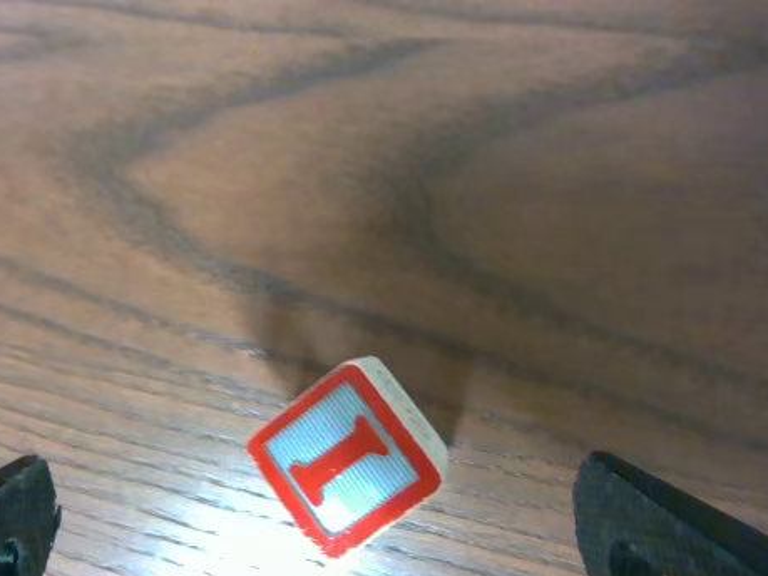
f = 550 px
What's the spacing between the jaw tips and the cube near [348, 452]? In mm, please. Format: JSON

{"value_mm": 14}

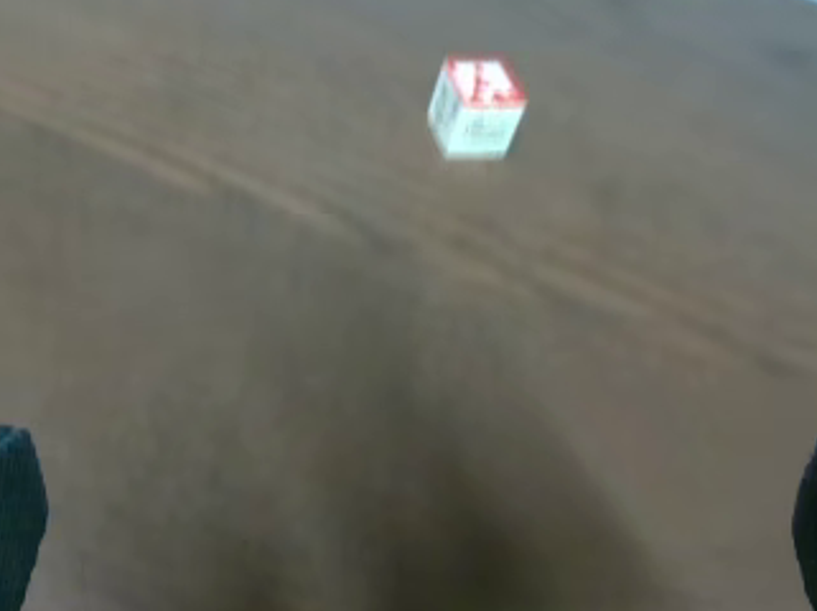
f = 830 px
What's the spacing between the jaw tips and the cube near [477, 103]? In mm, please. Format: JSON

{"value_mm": 258}

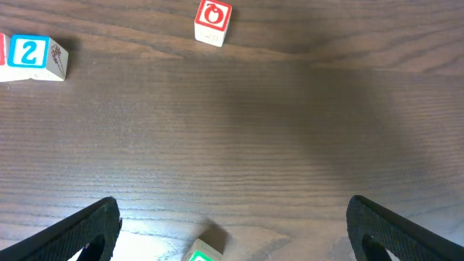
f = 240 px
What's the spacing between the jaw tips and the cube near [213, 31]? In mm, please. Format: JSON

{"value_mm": 181}

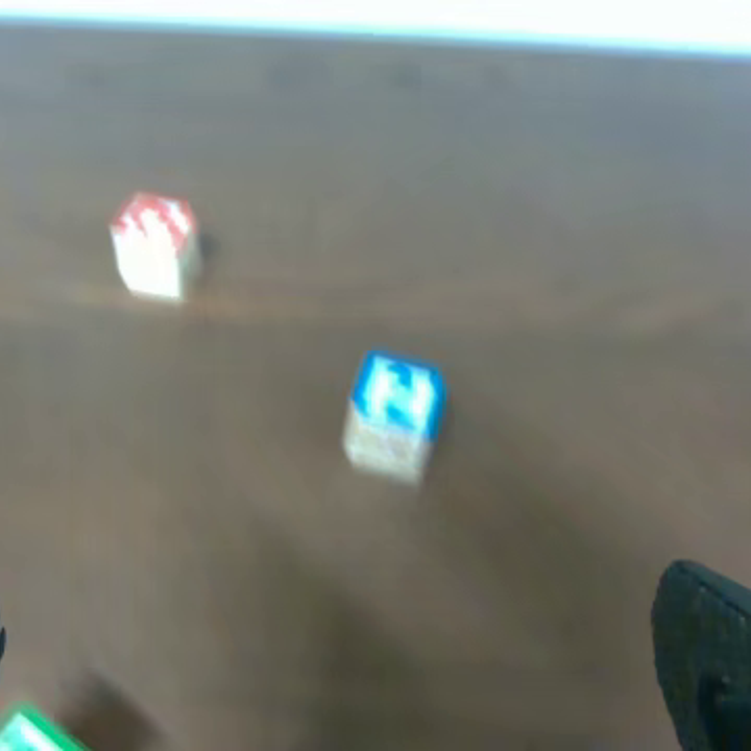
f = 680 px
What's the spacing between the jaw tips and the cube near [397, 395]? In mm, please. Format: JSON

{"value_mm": 163}

